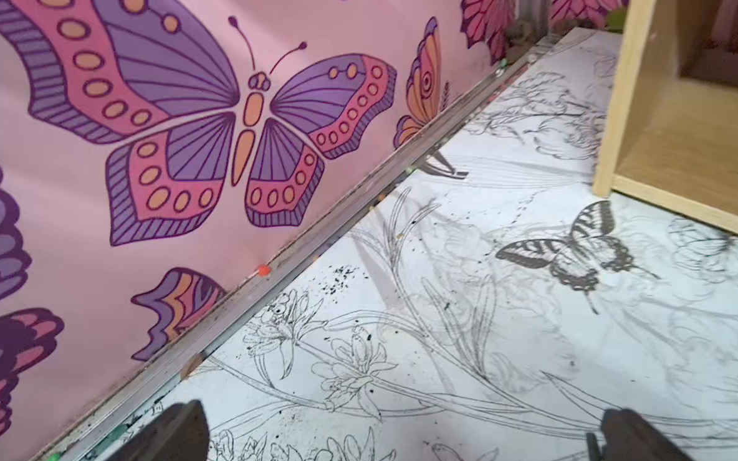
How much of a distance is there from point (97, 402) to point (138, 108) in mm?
187

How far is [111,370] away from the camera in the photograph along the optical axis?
30.6 cm

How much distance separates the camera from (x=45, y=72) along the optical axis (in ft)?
0.720

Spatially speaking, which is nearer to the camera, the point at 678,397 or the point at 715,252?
the point at 678,397

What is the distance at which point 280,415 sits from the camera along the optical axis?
23.3 centimetres

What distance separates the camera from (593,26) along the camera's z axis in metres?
0.482

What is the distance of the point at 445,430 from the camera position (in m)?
0.208

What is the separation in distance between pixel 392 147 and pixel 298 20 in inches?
6.41

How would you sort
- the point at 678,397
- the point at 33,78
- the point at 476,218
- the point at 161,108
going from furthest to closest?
the point at 476,218 > the point at 161,108 > the point at 33,78 > the point at 678,397

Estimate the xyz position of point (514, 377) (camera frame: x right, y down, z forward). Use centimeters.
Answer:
(7.6, 7.0, 21.6)

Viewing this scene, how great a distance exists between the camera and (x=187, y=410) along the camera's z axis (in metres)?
0.096

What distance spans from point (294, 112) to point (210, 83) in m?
0.070

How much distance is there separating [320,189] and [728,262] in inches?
11.85

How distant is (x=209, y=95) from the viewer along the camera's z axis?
282 millimetres

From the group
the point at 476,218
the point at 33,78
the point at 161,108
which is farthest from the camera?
the point at 476,218

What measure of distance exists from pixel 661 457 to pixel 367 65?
34.5 cm

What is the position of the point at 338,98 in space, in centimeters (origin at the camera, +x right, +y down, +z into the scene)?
(-2.6, -10.8, 35.7)

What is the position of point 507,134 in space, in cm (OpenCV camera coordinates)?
(12.3, -8.0, 35.4)

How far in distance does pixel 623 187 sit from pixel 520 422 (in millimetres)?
164

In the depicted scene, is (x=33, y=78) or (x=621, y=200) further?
(x=621, y=200)

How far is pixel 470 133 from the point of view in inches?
14.41

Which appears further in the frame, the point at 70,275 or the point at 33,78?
the point at 70,275

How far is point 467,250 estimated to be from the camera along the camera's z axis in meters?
0.278
